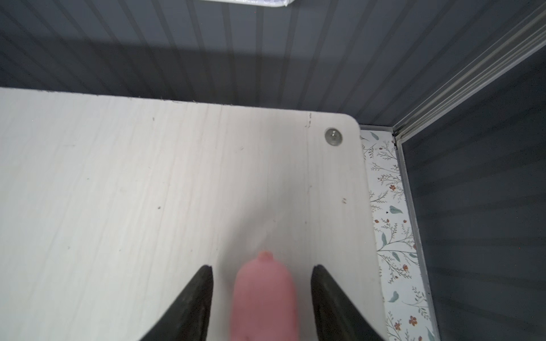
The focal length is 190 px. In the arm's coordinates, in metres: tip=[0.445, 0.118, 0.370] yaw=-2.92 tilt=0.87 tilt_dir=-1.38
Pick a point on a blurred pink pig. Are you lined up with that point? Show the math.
Blurred pink pig: at (263, 294)
Going straight down, the gripper lands at: (261, 275)
Error right in the image ≈ 0.001 m
Error up in the image ≈ -0.006 m
Image right, in the arm's axes = (cos(yaw), sin(yaw)) = (cos(-2.92), sin(-2.92)) = (-0.976, -0.220)
Image up, in the arm's axes = (-sin(yaw), cos(yaw)) = (0.220, -0.976)
Move = error right * image right + error up * image up = 0.001 * (-0.976, -0.220) + (-0.006) * (0.220, -0.976) = (-0.002, 0.006) m
New position = tip + move = (0.445, 0.118) + (-0.002, 0.006) = (0.443, 0.124) m
Distance to move = sqrt((-0.002)^2 + 0.006^2) = 0.006 m
Lined up (within 0.02 m)? 0.006 < 0.02, so yes
